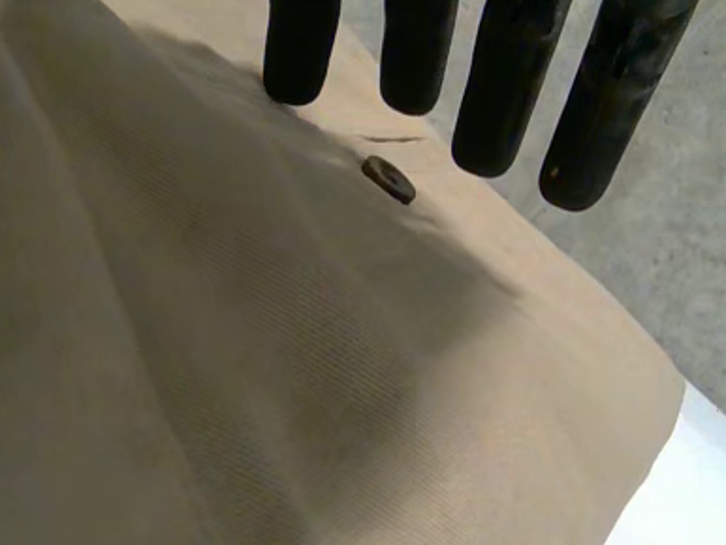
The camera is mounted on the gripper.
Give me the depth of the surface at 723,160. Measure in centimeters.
63.0
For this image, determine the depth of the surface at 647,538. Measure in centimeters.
26.3
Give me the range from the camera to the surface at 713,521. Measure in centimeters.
33.2
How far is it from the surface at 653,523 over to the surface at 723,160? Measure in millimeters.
436
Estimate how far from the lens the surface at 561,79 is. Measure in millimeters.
687
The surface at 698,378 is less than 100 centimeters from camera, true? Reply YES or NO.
YES
